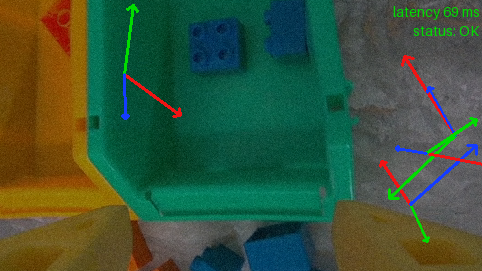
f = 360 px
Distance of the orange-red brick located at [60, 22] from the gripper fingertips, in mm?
Around 221 mm.
